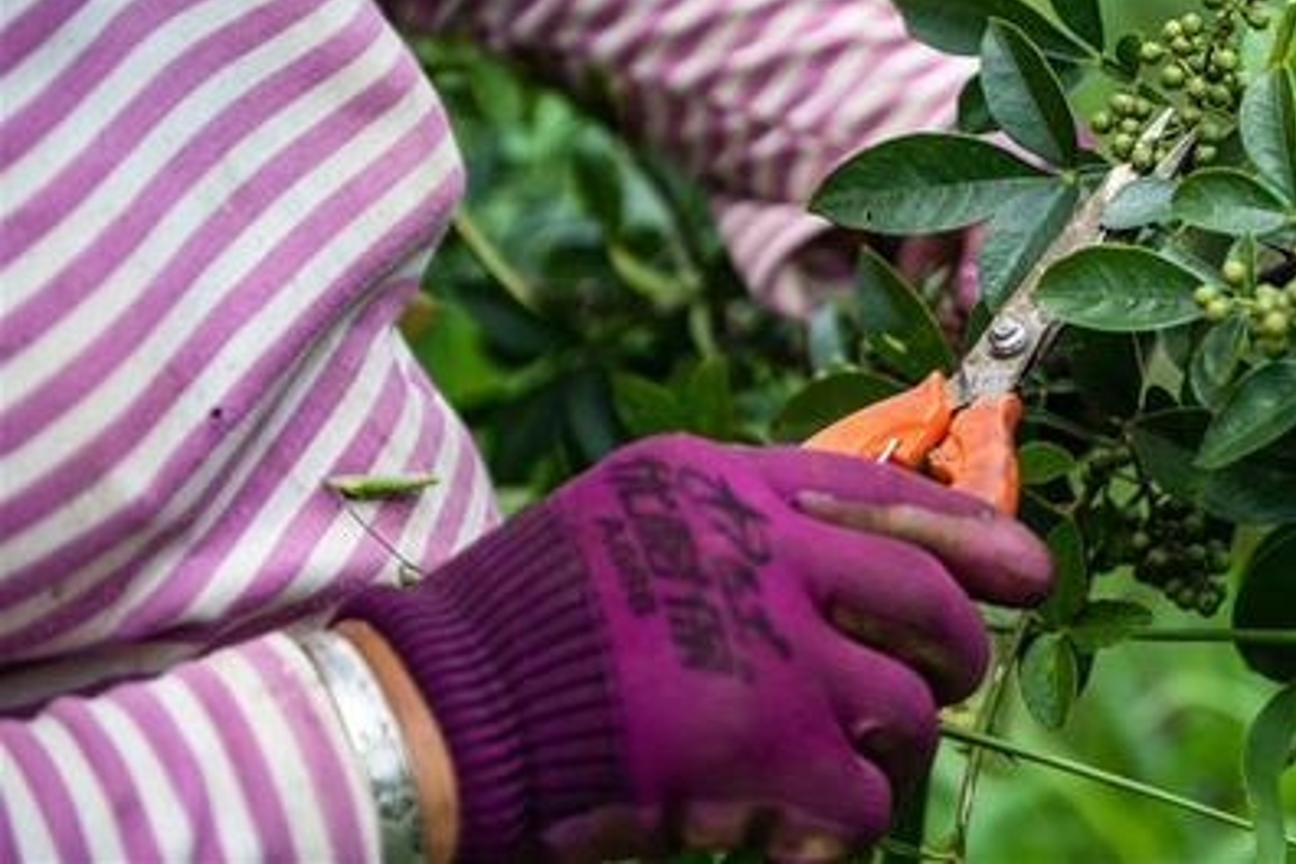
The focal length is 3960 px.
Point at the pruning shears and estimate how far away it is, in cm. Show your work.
Position in the image: (990, 368)
Edge pixels: (911, 469), (1186, 132)
Span in the image = √((1186 − 911)² + (469 − 132)²) = 435 px
Physical span ≈ 11.7 cm
Distance = focal length × physical span / span in the image = 3960 × 11.7 / 435 = 106.5 cm
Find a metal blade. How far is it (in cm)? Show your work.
Position in the image: (1022, 306)
Edge pixels: (957, 407), (1170, 112)
Span in the image = √((1170 − 957)² + (407 − 112)²) = 364 px
Physical span ≈ 9.9 cm
Distance = focal length × physical span / span in the image = 3960 × 9.9 / 364 = 107.7 cm
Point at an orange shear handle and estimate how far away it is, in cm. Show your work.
Position in the image: (937, 440)
Edge pixels: (816, 433), (1016, 456)
Span in the image = √((1016 − 816)² + (456 − 433)²) = 201 px
Physical span ≈ 5.4 cm
Distance = focal length × physical span / span in the image = 3960 × 5.4 / 201 = 106.4 cm
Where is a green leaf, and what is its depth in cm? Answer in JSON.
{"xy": [1245, 482], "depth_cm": 106.3}
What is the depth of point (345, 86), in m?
1.129
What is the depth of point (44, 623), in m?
1.034
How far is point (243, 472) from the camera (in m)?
1.084
